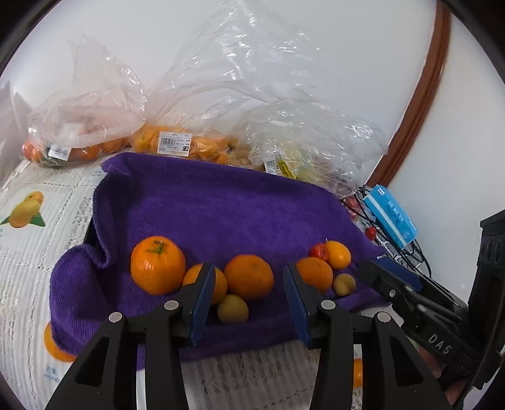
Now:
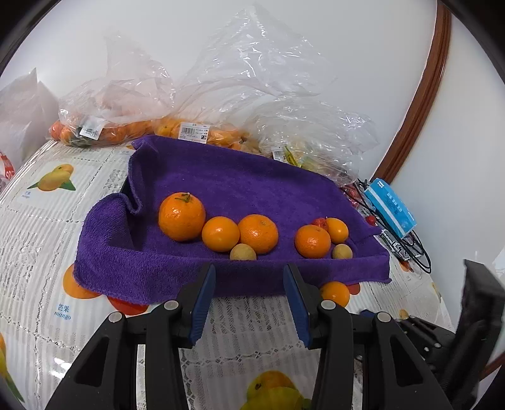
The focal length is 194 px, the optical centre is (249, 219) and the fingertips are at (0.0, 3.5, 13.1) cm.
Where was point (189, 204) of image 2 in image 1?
[163, 256]
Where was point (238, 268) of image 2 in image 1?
[228, 331]
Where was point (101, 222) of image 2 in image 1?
[66, 287]
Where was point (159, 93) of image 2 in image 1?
[129, 103]
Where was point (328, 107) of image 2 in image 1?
[330, 112]
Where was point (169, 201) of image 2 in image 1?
[140, 252]
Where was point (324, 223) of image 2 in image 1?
[325, 250]
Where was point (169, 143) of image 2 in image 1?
[144, 161]
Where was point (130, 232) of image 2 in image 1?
[102, 289]
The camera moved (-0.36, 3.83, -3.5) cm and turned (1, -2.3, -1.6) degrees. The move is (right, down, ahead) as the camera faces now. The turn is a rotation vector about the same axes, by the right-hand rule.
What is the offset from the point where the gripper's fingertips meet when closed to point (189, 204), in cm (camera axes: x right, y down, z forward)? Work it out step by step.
Same point in image 1: (163, 256)
Lens distortion: small
Without the rotation = (163, 256) rotated by (-1, 2.3, 1.6) degrees = (171, 257)
Shift in y = 257 − 204 = 53 px
Pixels from centre = 257 − 219 = 38 px
Depth = (focal length × move down − pixels from centre × move ahead) / shift = (194 × 3.83 − 38 × (-3.5)) / 53 = (743.02 − (-133)) / 53 = 876.02 / 53 = 16.5 cm
Right of the camera ≈ -5.3 cm
Down from the camera ≈ -1.3 cm
From the fingertips = (right, down, depth) − fingertips = (-5.3, -1.3, 16.5) − (0.0, 3.5, 13.1) = (-5.3, -4.8, 3.4) cm
Between the fingers? no
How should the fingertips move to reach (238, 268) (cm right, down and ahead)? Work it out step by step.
Same point in image 1: (228, 331)
Lens distortion: too large to triangulate
Estimated depth ≈ 13.8 cm
Right of the camera = (x − centre x) × depth / focal length = (238 − 249) × 13.8 / 194 = -0.8 cm
Down from the camera = (y − centre y) × depth / focal length = (268 − 219) × 13.8 / 194 = 3.5 cm
From the fingertips = (right, down, depth) − fingertips = (-0.8, 3.5, 13.8) − (0.0, 3.5, 13.1) = (-0.8, 0.0, 0.7) cm
Between the fingers? maybe
